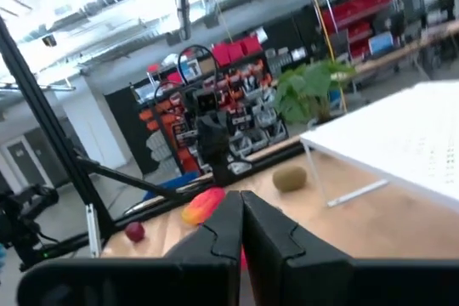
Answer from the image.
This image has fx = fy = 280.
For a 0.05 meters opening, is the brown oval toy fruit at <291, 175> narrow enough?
No

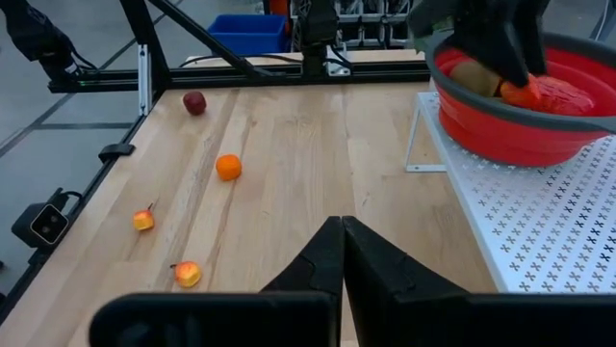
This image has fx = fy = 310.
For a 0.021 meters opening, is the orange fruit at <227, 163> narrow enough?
No

